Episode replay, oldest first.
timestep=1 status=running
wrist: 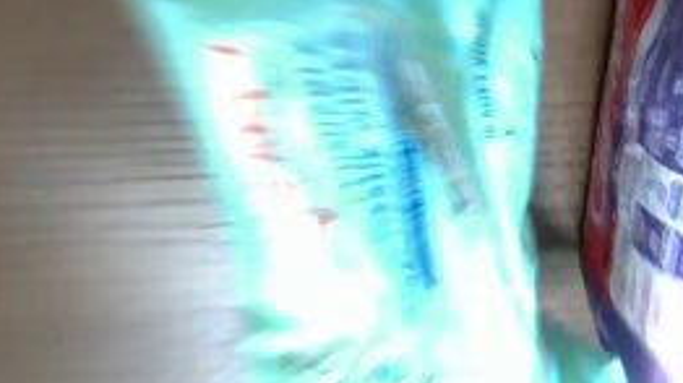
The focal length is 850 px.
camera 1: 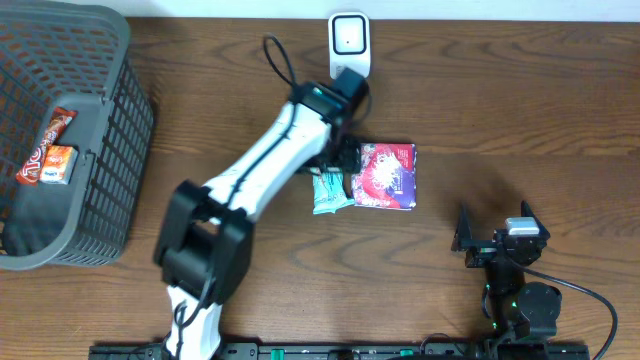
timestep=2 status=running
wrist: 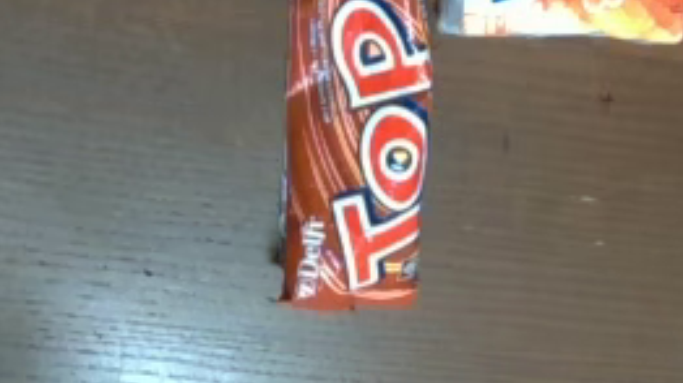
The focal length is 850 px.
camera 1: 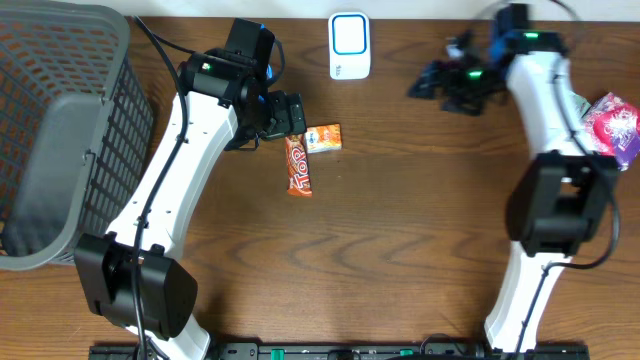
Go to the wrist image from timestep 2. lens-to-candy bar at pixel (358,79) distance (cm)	24.8
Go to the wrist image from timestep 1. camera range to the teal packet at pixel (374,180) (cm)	14.6
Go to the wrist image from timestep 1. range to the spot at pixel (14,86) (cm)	17.6
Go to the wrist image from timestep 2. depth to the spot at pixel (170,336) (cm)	28.4
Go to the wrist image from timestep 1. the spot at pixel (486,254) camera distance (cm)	15.1
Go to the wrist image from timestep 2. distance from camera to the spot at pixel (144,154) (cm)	26.6
